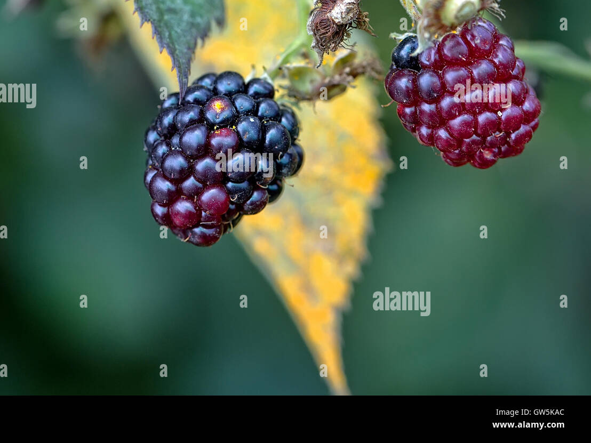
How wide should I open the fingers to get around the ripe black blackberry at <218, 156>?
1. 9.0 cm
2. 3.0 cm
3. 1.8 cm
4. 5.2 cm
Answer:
3. 1.8 cm
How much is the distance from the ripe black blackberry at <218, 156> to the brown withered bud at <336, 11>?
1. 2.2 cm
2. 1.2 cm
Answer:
1. 2.2 cm
